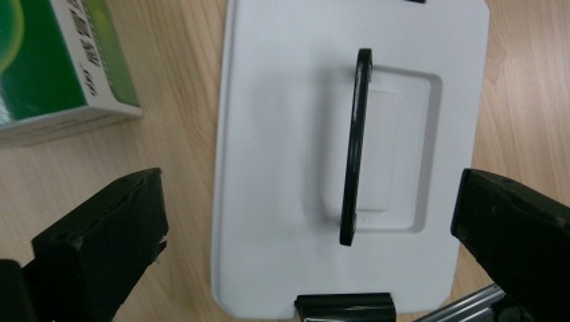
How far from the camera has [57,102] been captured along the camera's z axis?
0.114 meters

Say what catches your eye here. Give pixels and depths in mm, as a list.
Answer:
- black latch (344,306): 192 mm

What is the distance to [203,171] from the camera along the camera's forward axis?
20.0 cm

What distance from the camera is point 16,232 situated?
182 millimetres

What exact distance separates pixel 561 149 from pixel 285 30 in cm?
26.4

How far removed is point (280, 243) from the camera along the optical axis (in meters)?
0.185

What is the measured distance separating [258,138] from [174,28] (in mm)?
92

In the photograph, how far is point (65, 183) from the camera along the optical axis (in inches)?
7.26

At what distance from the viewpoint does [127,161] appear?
0.190 metres

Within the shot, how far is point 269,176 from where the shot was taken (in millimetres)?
179

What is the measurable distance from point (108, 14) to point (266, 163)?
0.132 meters

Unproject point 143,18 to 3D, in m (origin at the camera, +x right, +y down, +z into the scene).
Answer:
(-0.089, -0.090, 0.183)

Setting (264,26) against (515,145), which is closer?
(264,26)

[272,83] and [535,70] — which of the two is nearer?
[272,83]

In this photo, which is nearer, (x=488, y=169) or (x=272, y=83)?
(x=272, y=83)

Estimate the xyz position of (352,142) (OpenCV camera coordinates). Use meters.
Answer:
(0.035, -0.009, 0.150)

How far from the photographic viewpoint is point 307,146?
18.2 cm

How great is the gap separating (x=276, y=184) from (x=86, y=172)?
0.401 feet
